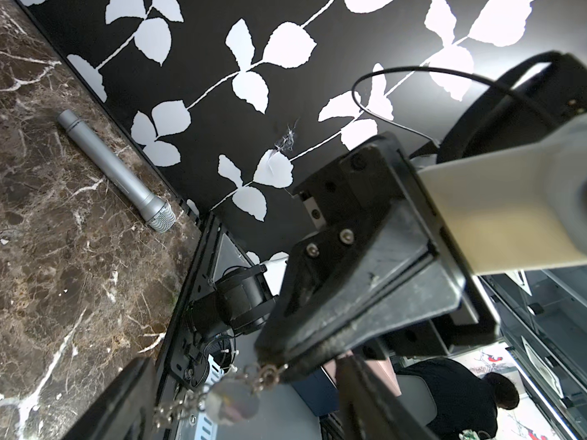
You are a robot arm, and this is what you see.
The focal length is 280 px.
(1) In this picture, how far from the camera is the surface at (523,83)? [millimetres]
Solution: 164 millimetres
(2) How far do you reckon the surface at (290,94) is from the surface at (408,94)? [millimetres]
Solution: 256 millimetres
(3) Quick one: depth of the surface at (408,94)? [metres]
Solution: 0.653 metres
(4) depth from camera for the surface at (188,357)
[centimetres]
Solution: 40.3 centimetres
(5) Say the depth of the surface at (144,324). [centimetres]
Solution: 36.9 centimetres
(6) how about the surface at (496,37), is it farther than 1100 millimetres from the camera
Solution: No
